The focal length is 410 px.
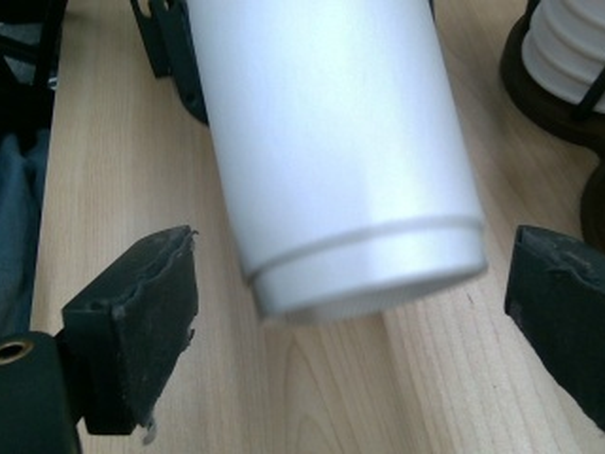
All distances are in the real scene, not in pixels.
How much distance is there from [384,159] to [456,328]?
11.4 cm

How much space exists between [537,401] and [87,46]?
34.5cm

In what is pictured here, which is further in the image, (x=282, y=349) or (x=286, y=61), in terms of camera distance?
(x=282, y=349)

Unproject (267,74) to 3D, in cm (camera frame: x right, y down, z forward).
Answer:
(-0.8, -3.5, 9.5)

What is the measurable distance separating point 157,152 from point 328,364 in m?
0.155

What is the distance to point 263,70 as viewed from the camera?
9.6 cm

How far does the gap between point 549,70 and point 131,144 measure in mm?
232

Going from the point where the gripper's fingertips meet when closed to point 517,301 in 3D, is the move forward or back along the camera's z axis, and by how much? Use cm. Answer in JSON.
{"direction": "back", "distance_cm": 2.3}

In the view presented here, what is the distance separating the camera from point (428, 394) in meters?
0.165

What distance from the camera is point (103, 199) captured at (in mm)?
234

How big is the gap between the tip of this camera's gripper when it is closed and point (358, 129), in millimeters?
35

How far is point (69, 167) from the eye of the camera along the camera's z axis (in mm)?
249

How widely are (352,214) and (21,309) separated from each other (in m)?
0.199

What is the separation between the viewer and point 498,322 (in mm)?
172

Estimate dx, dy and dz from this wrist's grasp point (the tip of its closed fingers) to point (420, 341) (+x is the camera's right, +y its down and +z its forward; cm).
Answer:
(3.7, 4.3, 6.2)

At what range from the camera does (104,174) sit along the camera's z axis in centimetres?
24.3

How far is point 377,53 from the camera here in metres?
0.093

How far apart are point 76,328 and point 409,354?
140 mm

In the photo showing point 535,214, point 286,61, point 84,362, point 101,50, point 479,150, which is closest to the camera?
point 84,362

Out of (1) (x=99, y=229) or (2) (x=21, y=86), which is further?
(2) (x=21, y=86)

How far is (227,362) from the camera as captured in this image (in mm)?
183

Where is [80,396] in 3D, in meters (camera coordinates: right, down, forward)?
(-0.036, 0.027, 0.068)

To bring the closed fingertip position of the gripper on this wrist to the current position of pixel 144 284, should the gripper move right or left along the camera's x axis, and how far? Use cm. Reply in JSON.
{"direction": "left", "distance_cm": 4.1}

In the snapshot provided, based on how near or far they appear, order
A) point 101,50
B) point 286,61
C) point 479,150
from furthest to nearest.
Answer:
1. point 101,50
2. point 479,150
3. point 286,61

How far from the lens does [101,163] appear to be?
0.246m

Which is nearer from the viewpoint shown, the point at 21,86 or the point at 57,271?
the point at 57,271

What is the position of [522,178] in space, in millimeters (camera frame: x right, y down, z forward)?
(110, -24, 199)
